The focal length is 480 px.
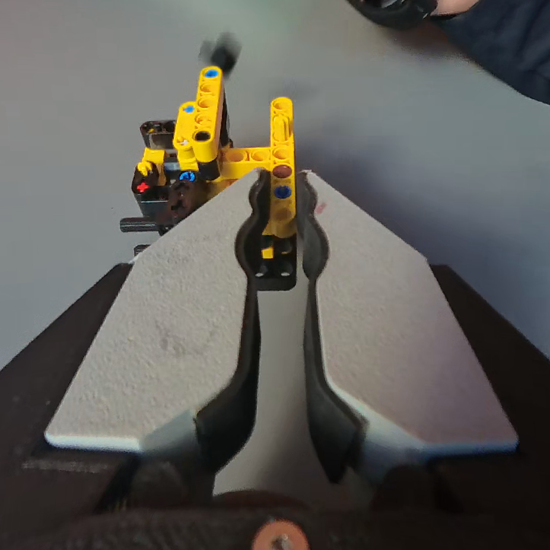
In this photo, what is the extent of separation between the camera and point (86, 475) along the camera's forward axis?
6.5 cm

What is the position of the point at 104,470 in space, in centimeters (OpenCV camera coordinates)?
(-2.2, 2.4, 6.5)

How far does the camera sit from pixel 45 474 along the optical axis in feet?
0.212

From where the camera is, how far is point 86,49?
0.738ft

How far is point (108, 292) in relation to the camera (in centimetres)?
9.0

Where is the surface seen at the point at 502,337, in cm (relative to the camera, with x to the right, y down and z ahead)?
(3.8, 1.0, 8.1)

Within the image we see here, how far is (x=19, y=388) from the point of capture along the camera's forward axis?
74mm

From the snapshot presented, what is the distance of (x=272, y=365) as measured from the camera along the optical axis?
0.181m

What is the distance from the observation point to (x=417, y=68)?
0.308m

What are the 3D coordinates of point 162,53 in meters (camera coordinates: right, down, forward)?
(-0.059, -0.118, 0.240)

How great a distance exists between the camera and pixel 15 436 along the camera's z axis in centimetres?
6.9

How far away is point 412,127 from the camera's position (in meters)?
0.275
